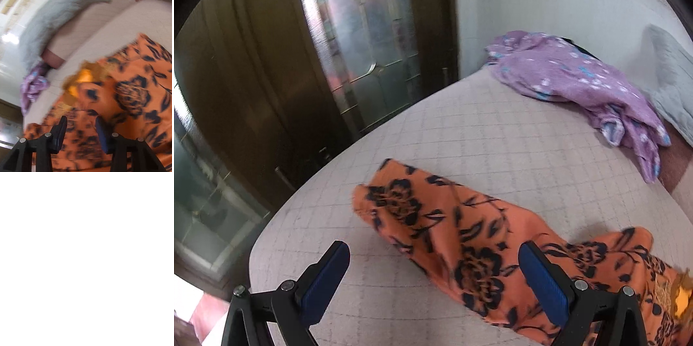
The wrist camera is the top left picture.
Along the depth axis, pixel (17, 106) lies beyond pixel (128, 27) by 65.9 centimeters.
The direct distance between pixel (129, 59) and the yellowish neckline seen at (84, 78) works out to 12.3 centimeters.
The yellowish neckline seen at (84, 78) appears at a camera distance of 23.2 centimeters.
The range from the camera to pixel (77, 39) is 40.0 centimeters.
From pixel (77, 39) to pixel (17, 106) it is 110.7 centimeters.
